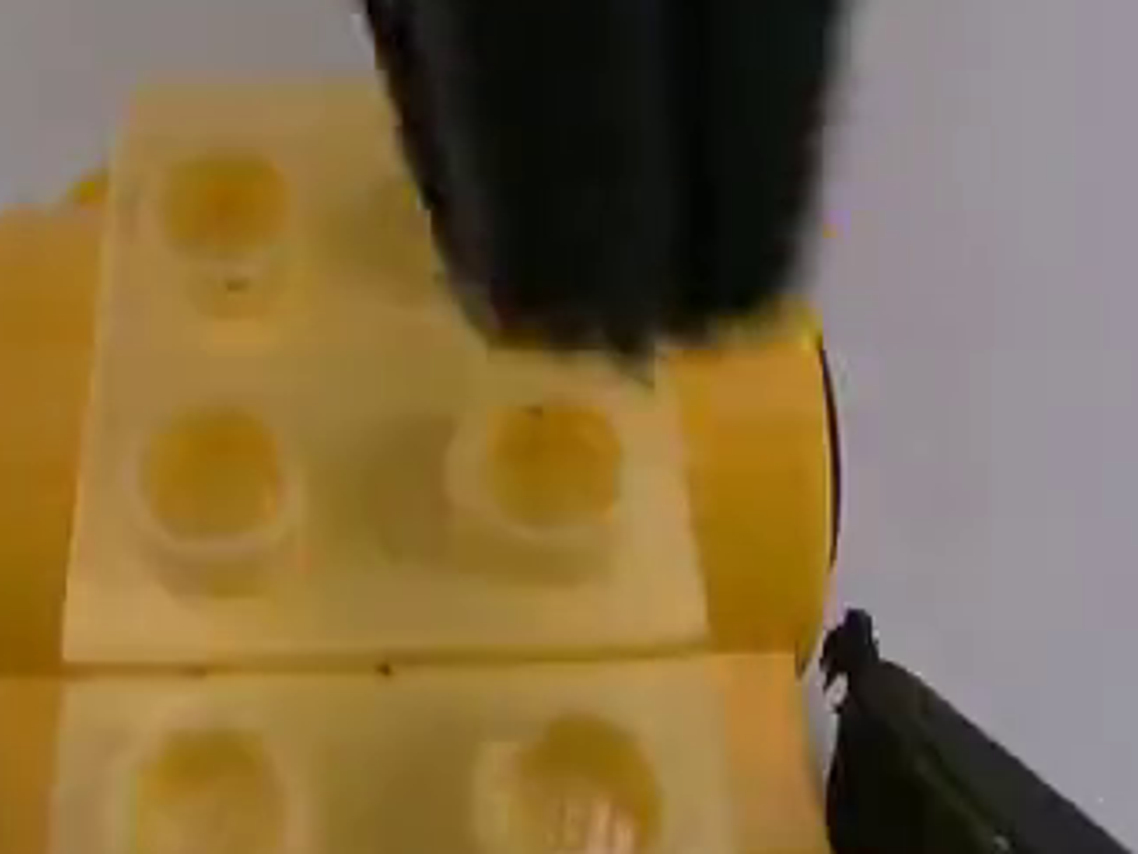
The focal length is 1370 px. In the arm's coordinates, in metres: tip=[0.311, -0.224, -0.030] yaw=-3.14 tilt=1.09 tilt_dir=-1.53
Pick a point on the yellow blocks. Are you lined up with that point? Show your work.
Yellow blocks: at (369, 572)
Where the gripper would land, going straight down: (411, 747)
Offset right in the image ≈ 0.000 m
Offset up in the image ≈ -0.003 m
Image right, in the arm's axes = (cos(yaw), sin(yaw)) = (cos(-3.14), sin(-3.14)) = (-1.000, -0.002)
Image up, in the arm's axes = (-sin(yaw), cos(yaw)) = (0.002, -1.000)
Move = offset right · image right + offset up · image up = 0.000 · (-1.000, -0.002) + (-0.003) · (0.002, -1.000) = (0.000, 0.003) m
Target = tip + move = (0.311, -0.224) + (0.000, 0.003) = (0.311, -0.221) m
Length of the move = √(0.000² + 0.003²) = 0.003 m
Lined up (within 0.02 m)? 0.003 < 0.02, so yes
